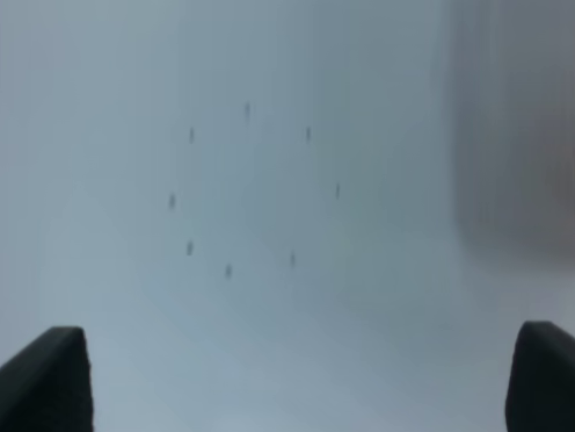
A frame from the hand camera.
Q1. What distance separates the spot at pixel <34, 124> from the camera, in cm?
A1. About 35.3cm.

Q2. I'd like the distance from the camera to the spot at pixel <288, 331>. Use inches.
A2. About 14.9in.

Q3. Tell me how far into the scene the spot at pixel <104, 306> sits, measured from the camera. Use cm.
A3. About 36.9cm.

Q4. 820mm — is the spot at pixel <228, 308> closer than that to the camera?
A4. Yep.

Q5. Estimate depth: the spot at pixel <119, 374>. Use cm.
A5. About 37.6cm.

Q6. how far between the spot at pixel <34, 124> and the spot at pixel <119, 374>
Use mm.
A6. About 137mm.

